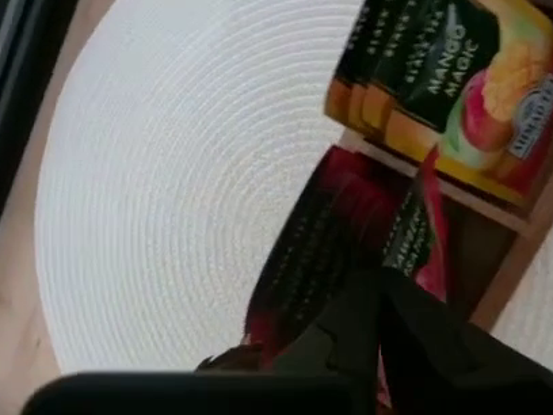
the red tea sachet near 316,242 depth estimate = 0.13 meters
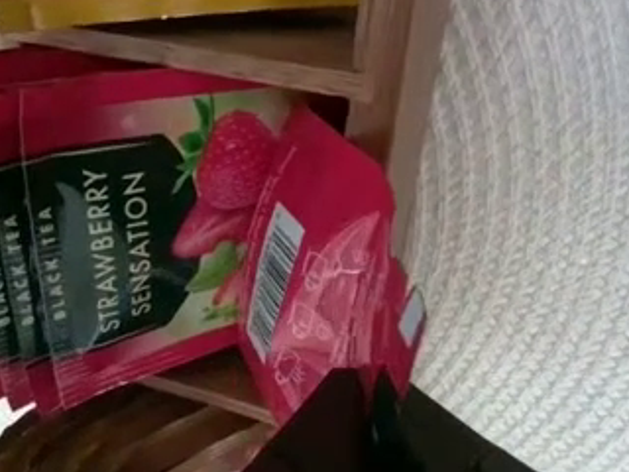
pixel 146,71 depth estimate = 0.10 meters
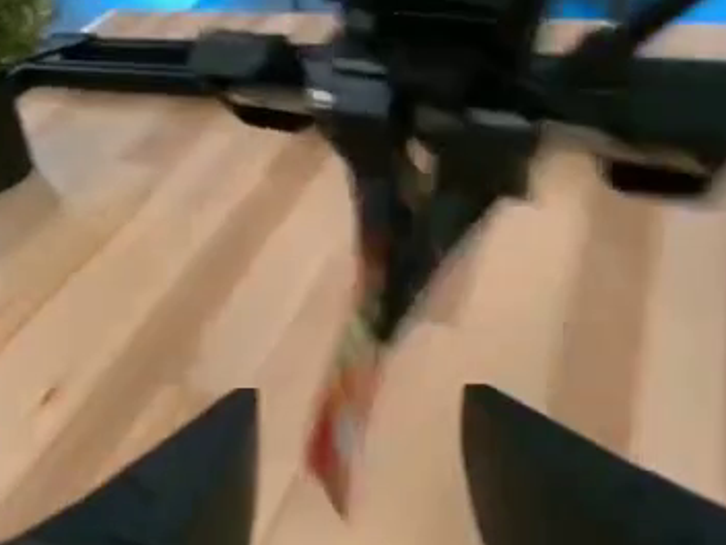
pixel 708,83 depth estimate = 0.20 meters
